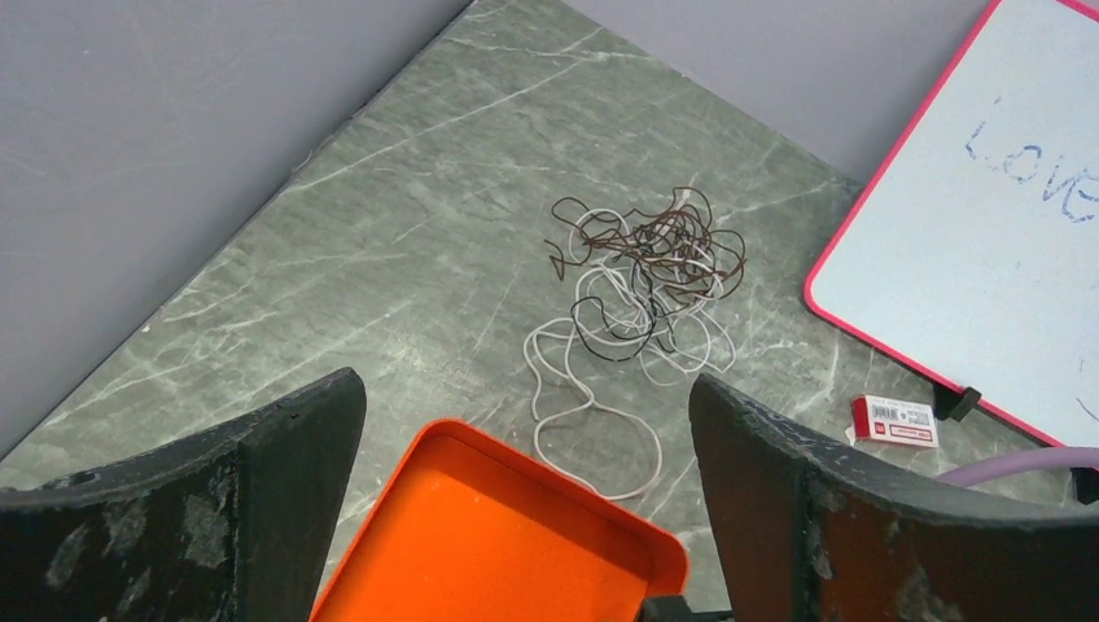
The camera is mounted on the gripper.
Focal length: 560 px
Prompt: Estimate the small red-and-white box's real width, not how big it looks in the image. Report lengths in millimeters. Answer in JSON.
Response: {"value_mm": 37}

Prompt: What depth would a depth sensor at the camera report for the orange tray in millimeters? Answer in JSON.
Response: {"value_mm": 365}

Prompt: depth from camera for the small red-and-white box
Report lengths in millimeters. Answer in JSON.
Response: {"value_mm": 469}

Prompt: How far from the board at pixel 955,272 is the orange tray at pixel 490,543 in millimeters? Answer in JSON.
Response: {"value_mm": 443}

